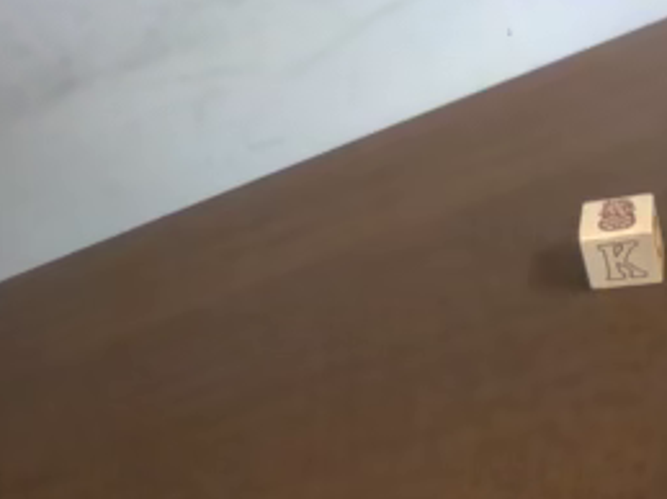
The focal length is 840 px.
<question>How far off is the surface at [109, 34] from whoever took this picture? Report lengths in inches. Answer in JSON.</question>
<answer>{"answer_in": 22.4}</answer>
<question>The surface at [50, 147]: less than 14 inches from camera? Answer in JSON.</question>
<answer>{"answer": false}</answer>
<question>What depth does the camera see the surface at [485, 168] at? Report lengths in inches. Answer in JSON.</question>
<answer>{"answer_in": 20.6}</answer>
